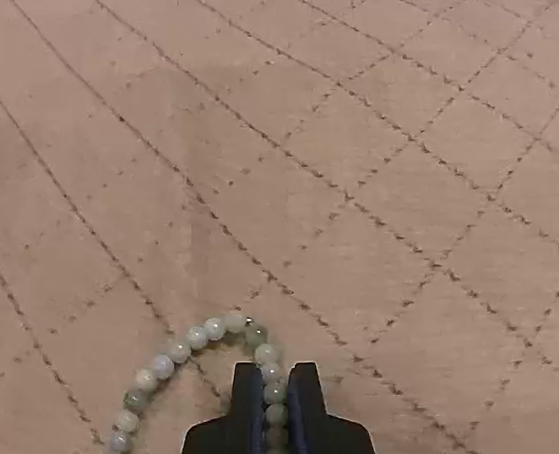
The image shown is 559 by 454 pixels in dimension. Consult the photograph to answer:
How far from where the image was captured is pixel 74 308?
14.0 centimetres

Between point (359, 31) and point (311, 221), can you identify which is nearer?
point (311, 221)

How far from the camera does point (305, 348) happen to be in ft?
0.427

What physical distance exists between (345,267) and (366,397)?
0.123 ft

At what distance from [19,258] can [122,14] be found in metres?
0.139

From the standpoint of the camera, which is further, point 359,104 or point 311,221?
point 359,104

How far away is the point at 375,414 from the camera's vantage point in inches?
4.67

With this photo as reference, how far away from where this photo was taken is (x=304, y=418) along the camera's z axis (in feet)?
0.319

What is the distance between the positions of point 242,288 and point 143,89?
9.9cm

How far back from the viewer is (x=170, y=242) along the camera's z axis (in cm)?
15.2

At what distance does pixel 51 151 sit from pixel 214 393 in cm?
11.2

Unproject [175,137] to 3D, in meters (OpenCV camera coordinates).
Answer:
(-0.036, -0.031, 0.178)

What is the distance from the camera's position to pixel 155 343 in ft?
0.436

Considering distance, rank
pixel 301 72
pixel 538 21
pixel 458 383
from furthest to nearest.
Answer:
pixel 538 21 → pixel 301 72 → pixel 458 383

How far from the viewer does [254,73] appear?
7.69 inches

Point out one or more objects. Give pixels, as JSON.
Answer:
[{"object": "pale green-and-white bead bracelet", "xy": [157, 366]}]

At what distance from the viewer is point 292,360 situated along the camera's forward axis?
129mm

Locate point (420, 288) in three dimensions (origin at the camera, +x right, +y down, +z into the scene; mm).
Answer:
(39, 17, 138)
